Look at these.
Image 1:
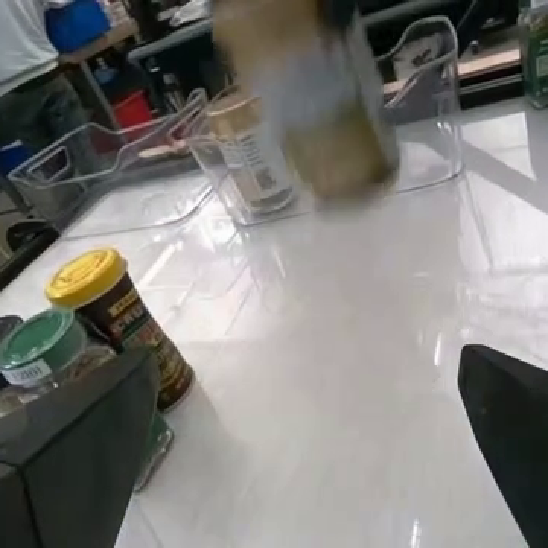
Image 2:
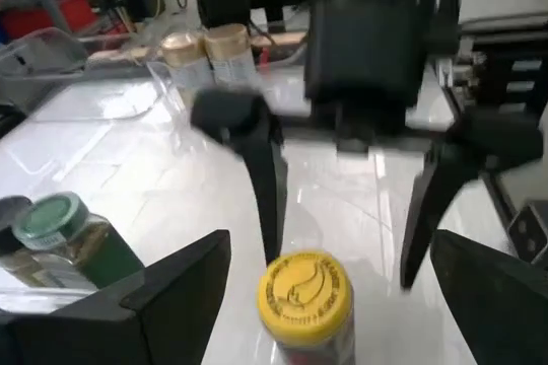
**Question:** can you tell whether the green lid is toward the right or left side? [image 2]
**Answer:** left

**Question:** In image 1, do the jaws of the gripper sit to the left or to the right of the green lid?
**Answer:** right

